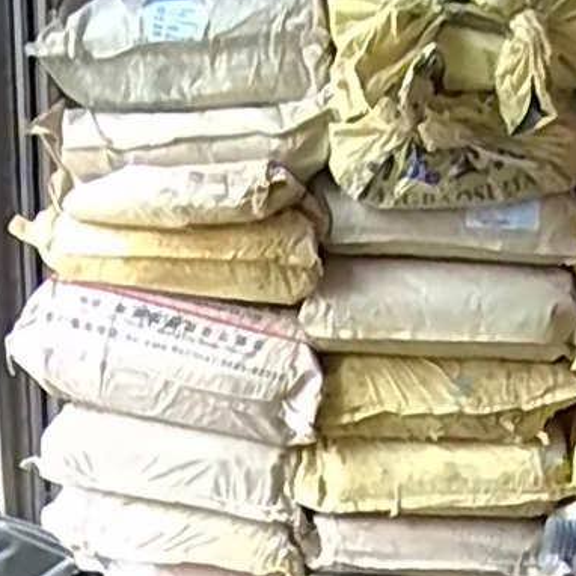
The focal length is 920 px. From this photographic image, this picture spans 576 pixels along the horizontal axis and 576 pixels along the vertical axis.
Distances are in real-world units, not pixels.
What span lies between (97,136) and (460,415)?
65.1 cm

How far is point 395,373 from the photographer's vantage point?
1353 mm

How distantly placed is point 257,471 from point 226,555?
0.149 m

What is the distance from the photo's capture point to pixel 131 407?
140.4 cm

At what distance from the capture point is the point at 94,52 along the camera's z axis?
1.283 metres

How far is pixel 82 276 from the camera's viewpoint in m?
1.356

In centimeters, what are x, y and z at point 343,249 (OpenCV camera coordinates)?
(8.0, -5.5, 133.1)

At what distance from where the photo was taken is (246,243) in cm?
128.4

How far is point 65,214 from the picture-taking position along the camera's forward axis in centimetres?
133.8

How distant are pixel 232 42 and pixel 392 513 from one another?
715 millimetres

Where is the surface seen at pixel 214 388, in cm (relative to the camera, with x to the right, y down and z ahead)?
(-10.5, 14.6, 133.5)

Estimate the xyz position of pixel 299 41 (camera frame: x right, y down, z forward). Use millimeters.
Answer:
(17, -334, 1282)

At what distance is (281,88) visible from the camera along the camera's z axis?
1.304m

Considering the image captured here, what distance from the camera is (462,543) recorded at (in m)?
1.358

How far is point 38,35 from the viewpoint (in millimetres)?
1288

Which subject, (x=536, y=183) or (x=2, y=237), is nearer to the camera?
(x=536, y=183)

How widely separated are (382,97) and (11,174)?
0.540 meters

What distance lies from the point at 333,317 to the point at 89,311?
0.357 meters

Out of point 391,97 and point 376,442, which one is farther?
point 376,442

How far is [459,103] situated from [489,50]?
0.243ft
